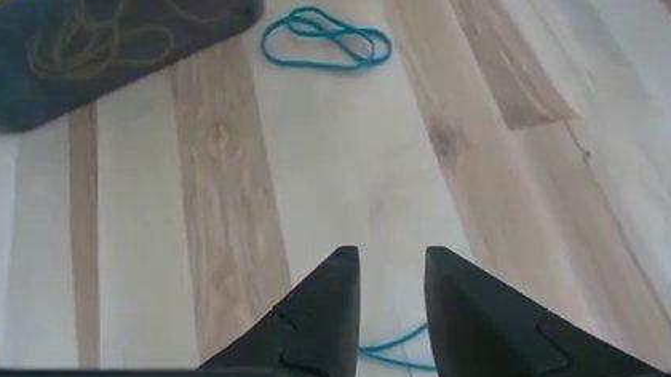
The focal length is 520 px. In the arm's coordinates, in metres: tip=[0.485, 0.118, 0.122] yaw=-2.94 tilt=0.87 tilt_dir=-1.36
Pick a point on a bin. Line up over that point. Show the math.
Bin: at (55, 3)
Going straight down, the gripper lands at: (372, 367)
Gap right in the image ≈ -0.146 m
Gap up in the image ≈ 0.148 m
Image right, in the arm's axes = (cos(yaw), sin(yaw)) = (cos(-2.94), sin(-2.94)) = (-0.980, -0.200)
Image up, in the arm's axes = (-sin(yaw), cos(yaw)) = (0.200, -0.980)
Move = gap right × image right + gap up × image up = -0.146 × (-0.980, -0.200) + 0.148 × (0.200, -0.980) = (0.173, -0.116) m
Target = tip + move = (0.485, 0.118) + (0.173, -0.116) = (0.658, 0.002) m
Length of the move = √(0.173² + (-0.116)²) = 0.208 m
Lined up to begin with (within 0.02 m)? 0.208 ≥ 0.02, so no
